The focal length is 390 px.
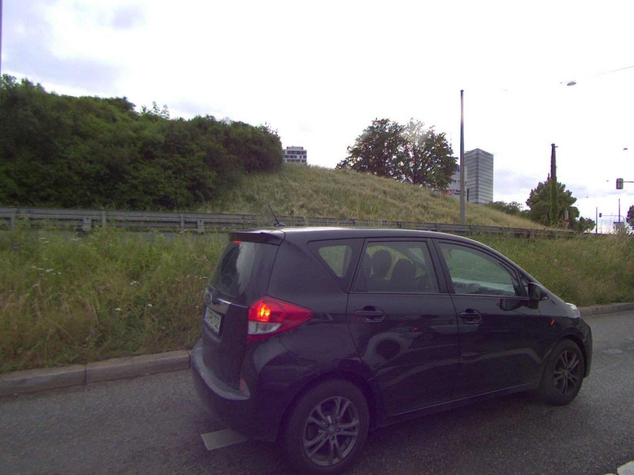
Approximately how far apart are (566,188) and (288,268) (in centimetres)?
8284

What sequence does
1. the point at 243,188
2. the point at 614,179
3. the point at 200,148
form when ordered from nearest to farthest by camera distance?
the point at 200,148 < the point at 243,188 < the point at 614,179

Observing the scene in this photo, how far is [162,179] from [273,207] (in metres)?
6.91

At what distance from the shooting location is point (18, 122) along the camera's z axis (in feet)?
60.1

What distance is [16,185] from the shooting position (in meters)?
18.7

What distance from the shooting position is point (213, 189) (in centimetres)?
2590

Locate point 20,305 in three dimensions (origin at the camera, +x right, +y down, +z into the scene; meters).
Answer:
(-3.42, 0.75, 4.59)

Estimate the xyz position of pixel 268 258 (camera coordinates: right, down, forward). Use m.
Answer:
(-0.30, 0.13, 2.47)

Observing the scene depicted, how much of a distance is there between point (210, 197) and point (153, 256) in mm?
20188

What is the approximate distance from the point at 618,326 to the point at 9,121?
2391 cm

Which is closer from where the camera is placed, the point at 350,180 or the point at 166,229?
the point at 166,229

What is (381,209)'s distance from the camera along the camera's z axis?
29.8m

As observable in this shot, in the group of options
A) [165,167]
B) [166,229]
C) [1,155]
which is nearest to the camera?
[166,229]

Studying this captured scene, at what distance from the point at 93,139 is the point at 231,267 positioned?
23.0 m

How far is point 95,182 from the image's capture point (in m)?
20.6

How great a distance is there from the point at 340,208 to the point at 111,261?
22.2m

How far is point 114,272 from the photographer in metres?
5.94

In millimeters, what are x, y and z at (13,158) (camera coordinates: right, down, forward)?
(-13869, -3464, 18270)

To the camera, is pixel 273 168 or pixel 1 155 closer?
pixel 1 155

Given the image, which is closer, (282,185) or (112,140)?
(112,140)

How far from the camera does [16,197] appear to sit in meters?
19.2

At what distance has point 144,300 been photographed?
5.32m

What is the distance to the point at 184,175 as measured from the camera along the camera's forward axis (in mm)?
23457
